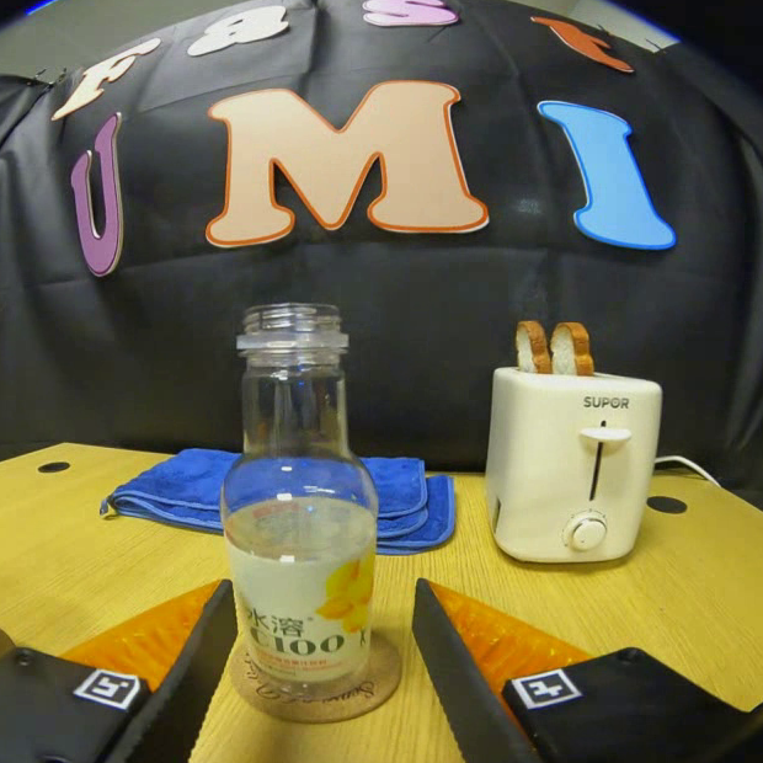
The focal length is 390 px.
(1) Quick check: width of the bottle @ (300,506)? A rough figure will do. Spell it out.
Solution: Five centimetres
(2) How far does the camera sit from the toaster @ (574,423)? A rough figure will do. Spell it out.
Solution: Twenty-three centimetres
(3) Depth comparison between the bottle @ (300,506) and the towel @ (175,491): which is farther?
Solution: The towel
